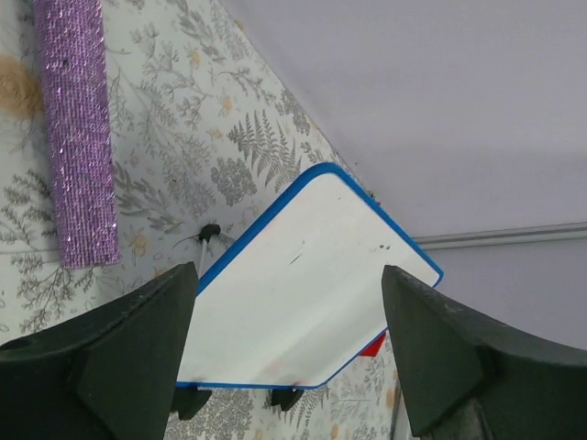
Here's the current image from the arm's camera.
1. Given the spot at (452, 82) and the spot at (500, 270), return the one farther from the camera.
the spot at (500, 270)
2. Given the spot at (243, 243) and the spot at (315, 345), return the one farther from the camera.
the spot at (315, 345)
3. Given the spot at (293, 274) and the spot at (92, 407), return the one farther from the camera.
the spot at (293, 274)
